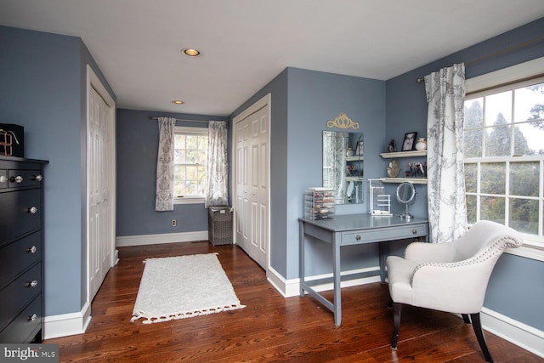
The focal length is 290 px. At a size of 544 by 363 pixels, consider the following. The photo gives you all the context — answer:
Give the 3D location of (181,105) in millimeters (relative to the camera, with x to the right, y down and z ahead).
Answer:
(-1475, -1233, 4746)

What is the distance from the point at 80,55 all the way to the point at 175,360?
2.43 metres

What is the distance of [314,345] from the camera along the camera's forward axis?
2154 mm

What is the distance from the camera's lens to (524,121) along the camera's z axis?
7.38 ft

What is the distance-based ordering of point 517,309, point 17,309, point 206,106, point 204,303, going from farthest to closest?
point 206,106
point 204,303
point 517,309
point 17,309

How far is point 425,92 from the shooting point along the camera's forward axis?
2.98 meters

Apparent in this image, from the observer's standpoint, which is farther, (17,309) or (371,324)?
(371,324)

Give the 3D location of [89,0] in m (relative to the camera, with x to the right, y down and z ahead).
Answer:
(-1.16, -1.15, 1.86)

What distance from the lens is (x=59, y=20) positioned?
2098mm

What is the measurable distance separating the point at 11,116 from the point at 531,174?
155 inches

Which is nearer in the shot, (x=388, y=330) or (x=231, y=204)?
(x=388, y=330)

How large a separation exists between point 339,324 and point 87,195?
243 centimetres

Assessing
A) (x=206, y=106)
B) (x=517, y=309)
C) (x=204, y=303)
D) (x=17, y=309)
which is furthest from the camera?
(x=206, y=106)

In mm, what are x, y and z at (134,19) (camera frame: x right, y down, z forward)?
(-990, -1164, 2100)

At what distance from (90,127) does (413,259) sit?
318 centimetres

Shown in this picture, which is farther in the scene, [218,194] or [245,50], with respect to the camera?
[218,194]

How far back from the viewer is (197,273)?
365 cm

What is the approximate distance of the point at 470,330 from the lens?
7.73 ft

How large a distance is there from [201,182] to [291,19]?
13.1ft

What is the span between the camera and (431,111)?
2803mm

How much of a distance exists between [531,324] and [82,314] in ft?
11.2

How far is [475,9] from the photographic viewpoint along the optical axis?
1997 millimetres

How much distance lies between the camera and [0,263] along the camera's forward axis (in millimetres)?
1608
